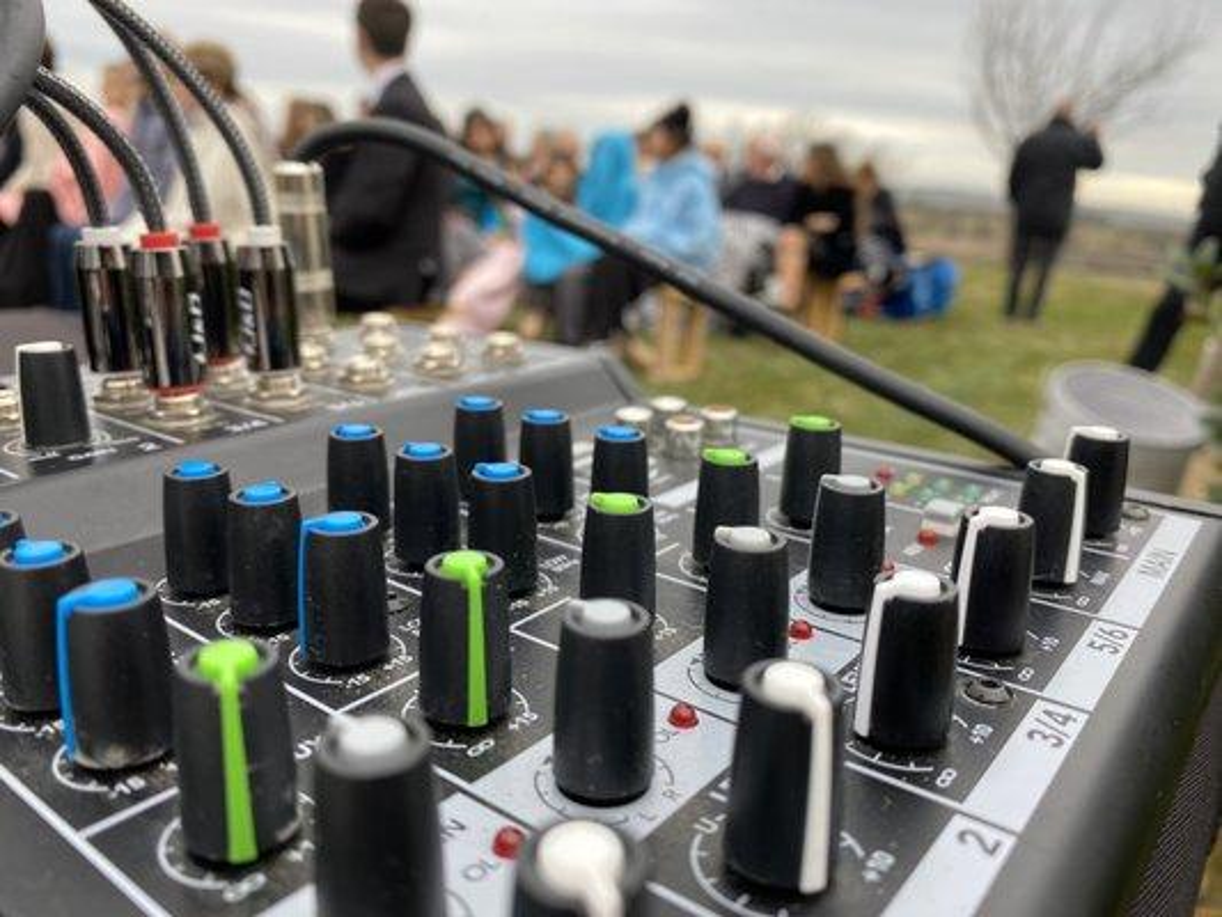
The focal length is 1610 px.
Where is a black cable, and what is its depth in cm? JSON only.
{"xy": [686, 285], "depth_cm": 43.9}
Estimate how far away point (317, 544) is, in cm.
32.9
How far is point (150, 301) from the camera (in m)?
0.396
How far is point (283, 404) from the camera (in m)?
0.422
